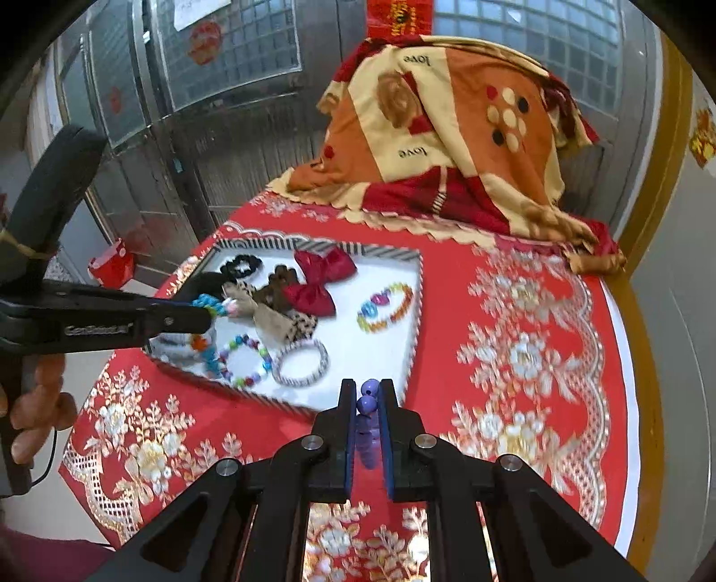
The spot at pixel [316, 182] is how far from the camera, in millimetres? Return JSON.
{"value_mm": 537}
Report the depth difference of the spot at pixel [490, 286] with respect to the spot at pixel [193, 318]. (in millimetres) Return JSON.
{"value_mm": 200}
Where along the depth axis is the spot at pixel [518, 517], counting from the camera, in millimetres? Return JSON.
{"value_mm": 44}
